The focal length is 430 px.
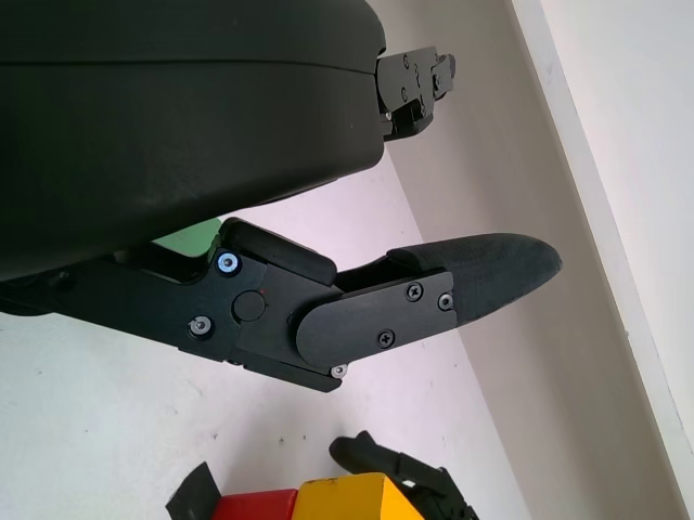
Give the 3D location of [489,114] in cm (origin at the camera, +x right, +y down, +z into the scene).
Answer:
(17.2, -17.0, 50.8)

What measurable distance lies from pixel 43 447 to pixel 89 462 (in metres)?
0.019

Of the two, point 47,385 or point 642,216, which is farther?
point 642,216

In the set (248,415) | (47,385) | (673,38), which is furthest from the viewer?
(673,38)

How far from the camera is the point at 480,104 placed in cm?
50.8

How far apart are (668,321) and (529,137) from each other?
27.5 cm

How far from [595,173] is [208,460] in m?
0.469

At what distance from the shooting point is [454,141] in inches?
20.95

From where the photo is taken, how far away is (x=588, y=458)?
1.944 ft

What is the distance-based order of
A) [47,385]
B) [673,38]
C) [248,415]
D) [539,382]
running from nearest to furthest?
[47,385]
[248,415]
[673,38]
[539,382]

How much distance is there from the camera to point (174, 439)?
0.200 m

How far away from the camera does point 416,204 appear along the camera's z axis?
57.3 centimetres

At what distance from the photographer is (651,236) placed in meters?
0.481

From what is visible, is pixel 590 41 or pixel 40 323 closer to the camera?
pixel 40 323

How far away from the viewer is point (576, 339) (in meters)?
0.548

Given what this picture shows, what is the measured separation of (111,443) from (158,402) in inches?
1.07

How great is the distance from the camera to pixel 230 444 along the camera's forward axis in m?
0.227

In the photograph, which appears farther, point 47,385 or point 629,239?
point 629,239

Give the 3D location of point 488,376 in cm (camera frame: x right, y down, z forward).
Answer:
(20.1, 17.1, 60.0)

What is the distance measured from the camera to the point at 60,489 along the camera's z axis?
155mm

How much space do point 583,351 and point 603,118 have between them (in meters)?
0.290

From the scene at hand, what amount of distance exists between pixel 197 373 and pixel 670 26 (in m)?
0.539

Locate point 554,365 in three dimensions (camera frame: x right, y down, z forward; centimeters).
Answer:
(28.0, 14.7, 56.7)
